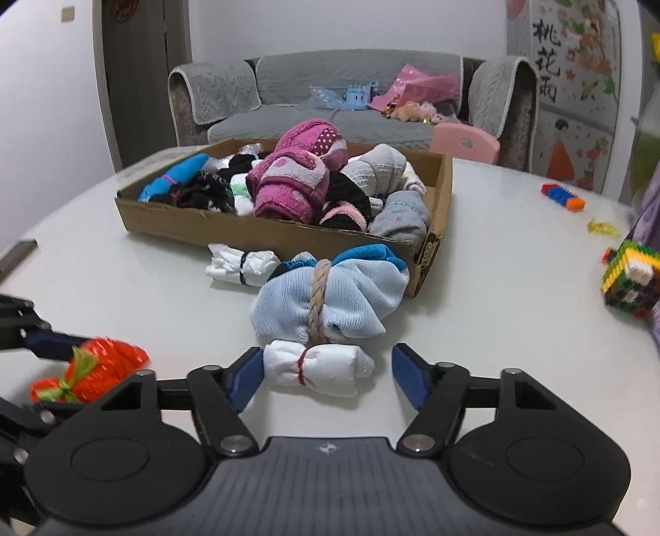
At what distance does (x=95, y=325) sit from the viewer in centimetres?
18.1

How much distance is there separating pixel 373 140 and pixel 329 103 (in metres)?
0.432

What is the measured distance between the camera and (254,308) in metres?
0.156

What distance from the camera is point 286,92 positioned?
1536mm

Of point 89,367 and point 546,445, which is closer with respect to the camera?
point 546,445

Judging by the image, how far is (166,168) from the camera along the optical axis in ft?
1.069

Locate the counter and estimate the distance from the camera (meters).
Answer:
(495,289), 0.205 meters

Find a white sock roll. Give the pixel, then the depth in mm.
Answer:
(316,367), 133 mm

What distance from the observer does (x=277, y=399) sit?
143mm

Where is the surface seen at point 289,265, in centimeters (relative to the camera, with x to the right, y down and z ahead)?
(-2.1, -0.1, 16.4)

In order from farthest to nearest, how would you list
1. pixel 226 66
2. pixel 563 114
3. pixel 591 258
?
1. pixel 226 66
2. pixel 563 114
3. pixel 591 258

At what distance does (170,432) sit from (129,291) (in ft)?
0.677

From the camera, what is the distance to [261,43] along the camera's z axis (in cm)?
149.9

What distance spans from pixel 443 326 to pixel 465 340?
0.056 feet

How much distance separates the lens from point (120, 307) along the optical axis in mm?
198

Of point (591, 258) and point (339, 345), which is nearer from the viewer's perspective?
point (339, 345)

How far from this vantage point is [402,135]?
1.030 meters

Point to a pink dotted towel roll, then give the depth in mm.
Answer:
(299, 181), 237 mm

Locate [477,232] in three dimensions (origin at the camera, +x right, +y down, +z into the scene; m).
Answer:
(0.142, -0.035, 0.274)

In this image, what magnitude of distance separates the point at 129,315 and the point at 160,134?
2.270m

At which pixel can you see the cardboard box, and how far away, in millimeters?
(287, 232), 197 millimeters
